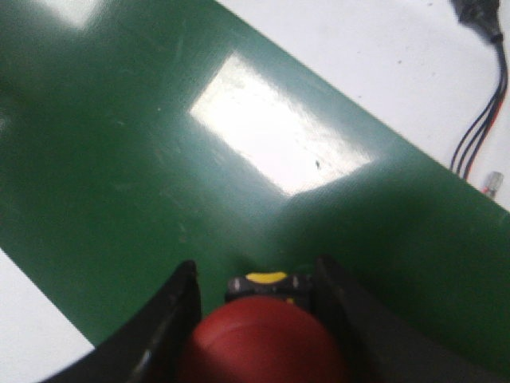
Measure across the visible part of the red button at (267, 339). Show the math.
Actual span ≈ 3.2 cm
Opposite edges: (190, 339), (332, 339)
Span in the image = 332 - 190 = 142 px
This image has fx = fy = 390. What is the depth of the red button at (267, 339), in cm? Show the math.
Depth = focal length * actual span / span in the image = 390 * 3.2 / 142 = 8.8 cm
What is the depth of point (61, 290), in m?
0.175
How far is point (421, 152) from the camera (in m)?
0.150
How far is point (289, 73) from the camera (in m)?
0.163
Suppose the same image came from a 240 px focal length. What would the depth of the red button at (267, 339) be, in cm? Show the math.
Depth = focal length * actual span / span in the image = 240 * 3.2 / 142 = 5.4 cm
